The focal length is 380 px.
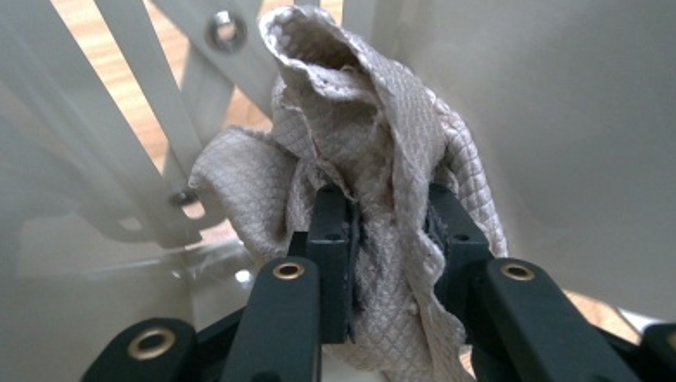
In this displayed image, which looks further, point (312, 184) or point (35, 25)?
point (312, 184)

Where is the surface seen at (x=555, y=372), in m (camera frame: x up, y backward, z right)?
(-0.024, -0.049, 0.029)

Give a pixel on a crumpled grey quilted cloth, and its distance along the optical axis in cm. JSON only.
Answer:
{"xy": [367, 147], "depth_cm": 9.0}

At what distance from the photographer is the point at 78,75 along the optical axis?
81 millimetres

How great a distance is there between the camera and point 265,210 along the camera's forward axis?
101 millimetres

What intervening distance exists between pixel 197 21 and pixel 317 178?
45 mm

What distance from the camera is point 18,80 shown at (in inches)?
3.05

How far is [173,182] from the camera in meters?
0.102

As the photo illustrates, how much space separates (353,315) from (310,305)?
26 mm

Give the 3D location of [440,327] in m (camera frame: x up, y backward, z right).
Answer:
(-0.029, -0.078, 0.021)

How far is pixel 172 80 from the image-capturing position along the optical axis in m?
0.091

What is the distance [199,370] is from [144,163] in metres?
0.070

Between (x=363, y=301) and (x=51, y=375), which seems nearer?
(x=363, y=301)

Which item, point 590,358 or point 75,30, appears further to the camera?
point 75,30

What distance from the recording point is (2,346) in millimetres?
131

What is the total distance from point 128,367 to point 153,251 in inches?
4.13

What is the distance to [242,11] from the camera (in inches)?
3.42

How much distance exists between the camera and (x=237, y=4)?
8.5 cm
